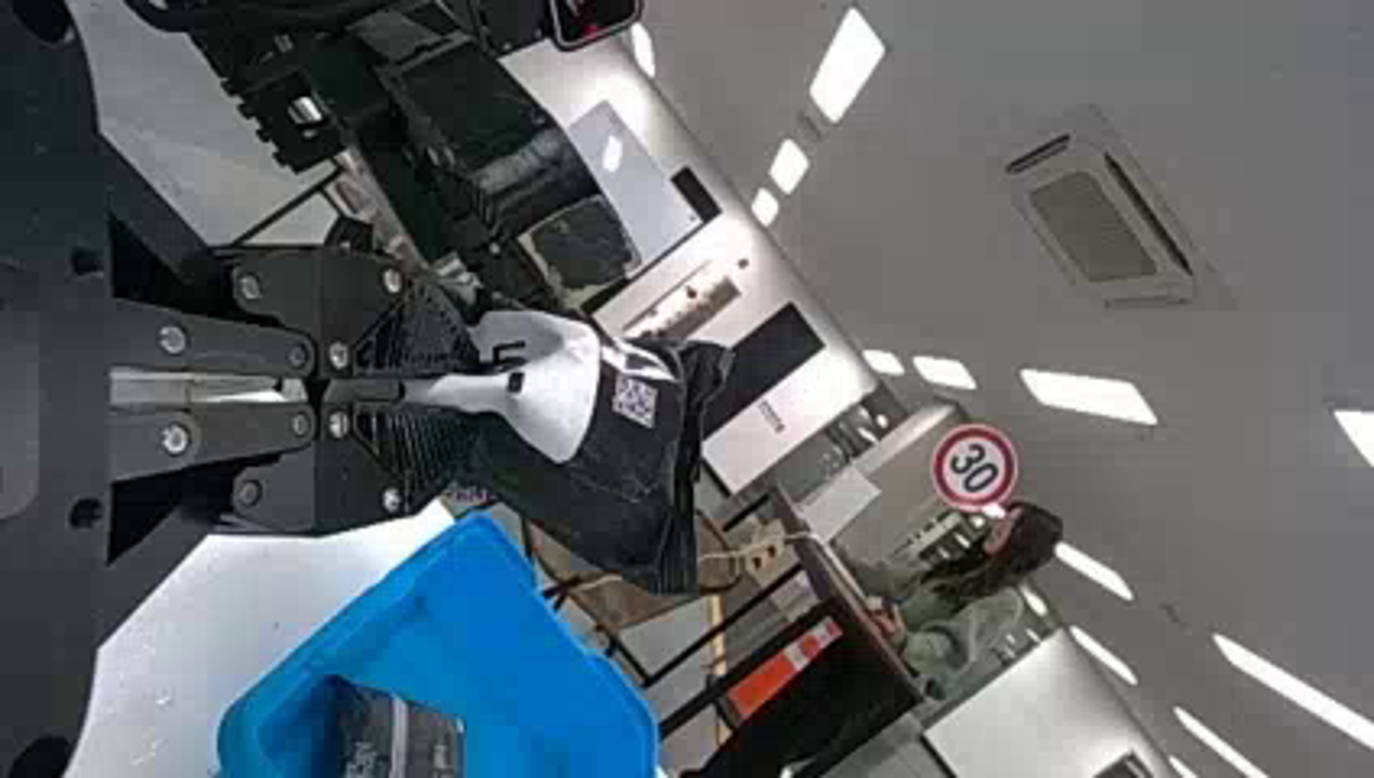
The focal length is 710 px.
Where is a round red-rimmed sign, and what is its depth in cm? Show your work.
Position in the image: (977, 471)
Endpoints: (975, 426), (975, 510)
Span in the image = 510 − 426 = 84 px
True span ≈ 45.8 cm
Distance = focal length × true span ÷ span in the image = 710 × 45.8 ÷ 84 = 387.1 cm
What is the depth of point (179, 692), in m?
0.338
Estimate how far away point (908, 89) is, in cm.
364.4
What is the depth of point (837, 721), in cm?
193.0
